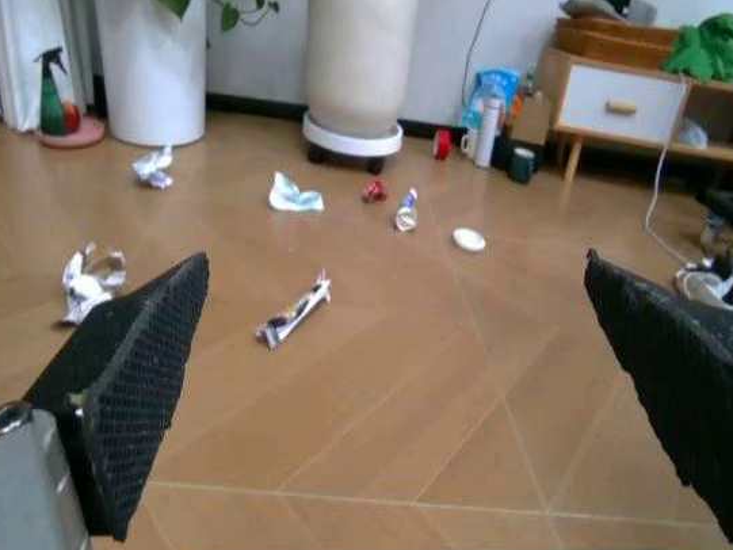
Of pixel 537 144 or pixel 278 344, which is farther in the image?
pixel 537 144

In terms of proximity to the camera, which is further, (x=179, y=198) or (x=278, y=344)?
(x=179, y=198)

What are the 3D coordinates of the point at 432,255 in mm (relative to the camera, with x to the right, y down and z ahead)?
(185, -42, 1231)

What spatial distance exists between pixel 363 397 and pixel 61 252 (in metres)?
0.756

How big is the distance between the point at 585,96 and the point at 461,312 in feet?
3.792

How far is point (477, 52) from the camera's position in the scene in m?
1.977

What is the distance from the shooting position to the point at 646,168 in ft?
7.172

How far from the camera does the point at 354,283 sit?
3.481ft

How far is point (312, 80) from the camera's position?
1562 millimetres

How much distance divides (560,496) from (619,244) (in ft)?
3.304

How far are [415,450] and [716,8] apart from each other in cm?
225.4

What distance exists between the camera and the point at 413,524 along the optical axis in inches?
24.44

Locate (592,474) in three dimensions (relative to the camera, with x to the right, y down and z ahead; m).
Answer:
(0.377, 0.250, 0.740)

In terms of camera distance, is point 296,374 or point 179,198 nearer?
point 296,374

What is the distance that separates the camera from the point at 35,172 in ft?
4.113

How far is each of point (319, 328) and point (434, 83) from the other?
1394 mm

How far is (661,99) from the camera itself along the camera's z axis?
5.798 feet

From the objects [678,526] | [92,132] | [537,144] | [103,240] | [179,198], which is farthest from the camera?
[537,144]

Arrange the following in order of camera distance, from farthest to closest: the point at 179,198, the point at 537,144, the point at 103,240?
the point at 537,144 > the point at 179,198 > the point at 103,240

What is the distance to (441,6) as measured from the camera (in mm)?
1902

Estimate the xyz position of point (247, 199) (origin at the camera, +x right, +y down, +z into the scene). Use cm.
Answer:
(-37.1, -17.5, 133.0)

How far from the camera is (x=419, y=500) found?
652 millimetres

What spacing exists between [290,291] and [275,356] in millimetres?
187
